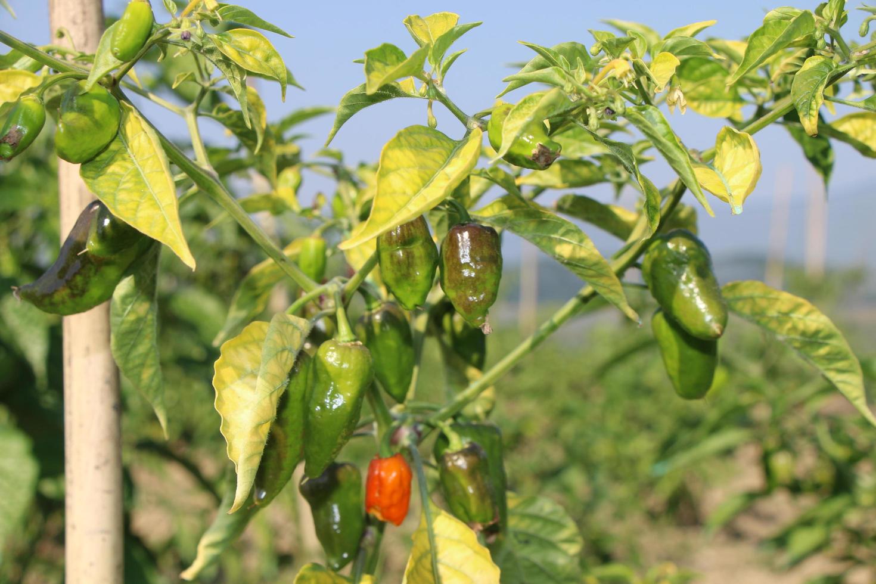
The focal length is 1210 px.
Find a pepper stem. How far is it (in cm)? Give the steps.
Position in the image: (342, 321)
Endpoints: (335, 290), (347, 341)
Size in the image = sqrt((347 - 335)**2 + (341 - 290)**2) = 52 px
Actual size ~ 1.9 cm
Depth = focal length * actual size / size in the image = 1210 * 1.9 / 52 = 44.2 cm
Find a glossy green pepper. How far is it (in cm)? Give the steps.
Position in the image: (284, 435)
Endpoints: (263, 505), (307, 353)
Size in the image = sqrt((307 - 263)**2 + (505 - 353)**2) = 158 px
Actual size ~ 5.4 cm
Depth = focal length * actual size / size in the image = 1210 * 5.4 / 158 = 41.4 cm
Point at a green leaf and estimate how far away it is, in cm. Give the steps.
Position in the image: (139, 333)
Endpoints: (153, 245), (165, 436)
Size in the image = sqrt((165 - 153)**2 + (436 - 245)**2) = 191 px
Actual size ~ 7.1 cm
Depth = focal length * actual size / size in the image = 1210 * 7.1 / 191 = 45.0 cm
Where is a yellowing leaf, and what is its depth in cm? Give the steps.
Position in the image: (257, 395)
Endpoints: (229, 512), (282, 313)
Size in the image = sqrt((282 - 229)**2 + (512 - 313)**2) = 206 px
Actual size ~ 6.6 cm
Depth = focal length * actual size / size in the image = 1210 * 6.6 / 206 = 38.8 cm
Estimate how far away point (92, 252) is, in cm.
42.2
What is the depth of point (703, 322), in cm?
45.4
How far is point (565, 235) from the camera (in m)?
0.416
